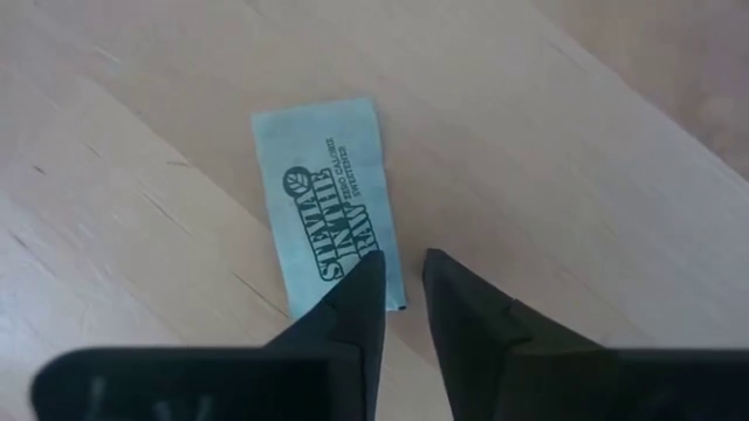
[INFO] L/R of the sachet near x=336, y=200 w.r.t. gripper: left
